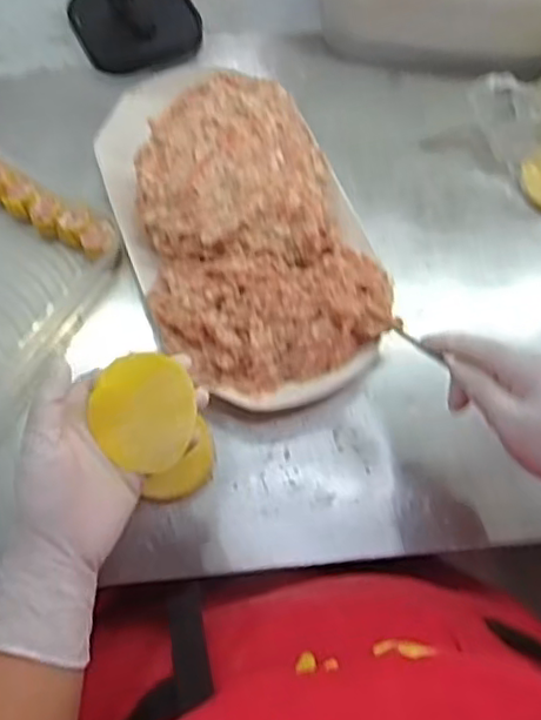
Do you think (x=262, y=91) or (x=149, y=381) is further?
(x=262, y=91)

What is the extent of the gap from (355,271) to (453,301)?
0.104 m

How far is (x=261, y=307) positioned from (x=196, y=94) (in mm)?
210

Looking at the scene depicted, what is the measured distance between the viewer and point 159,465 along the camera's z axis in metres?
0.464

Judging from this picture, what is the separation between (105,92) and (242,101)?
16.4cm

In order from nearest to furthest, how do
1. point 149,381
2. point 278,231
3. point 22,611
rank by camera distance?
point 22,611 < point 149,381 < point 278,231

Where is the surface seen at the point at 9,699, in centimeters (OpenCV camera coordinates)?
(-13.4, 16.7, 39.9)

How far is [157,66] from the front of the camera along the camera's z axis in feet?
2.203

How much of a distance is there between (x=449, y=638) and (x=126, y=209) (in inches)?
15.25

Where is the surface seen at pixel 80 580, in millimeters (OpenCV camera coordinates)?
(-110, 121, 436)

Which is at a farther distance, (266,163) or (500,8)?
(500,8)

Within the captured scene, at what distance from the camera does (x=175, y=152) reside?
562 millimetres

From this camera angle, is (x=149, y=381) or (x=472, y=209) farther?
(x=472, y=209)

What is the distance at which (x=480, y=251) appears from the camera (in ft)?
2.128

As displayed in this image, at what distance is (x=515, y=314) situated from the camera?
63.1 centimetres

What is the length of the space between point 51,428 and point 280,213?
0.238 meters

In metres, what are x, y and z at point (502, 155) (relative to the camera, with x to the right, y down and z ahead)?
(0.224, -0.200, 0.662)

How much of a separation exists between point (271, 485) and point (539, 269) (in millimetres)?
312

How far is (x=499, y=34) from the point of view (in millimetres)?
654

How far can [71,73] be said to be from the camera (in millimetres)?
666

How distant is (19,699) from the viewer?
40.1cm

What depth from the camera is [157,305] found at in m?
0.550

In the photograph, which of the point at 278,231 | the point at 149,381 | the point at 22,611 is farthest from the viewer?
the point at 278,231
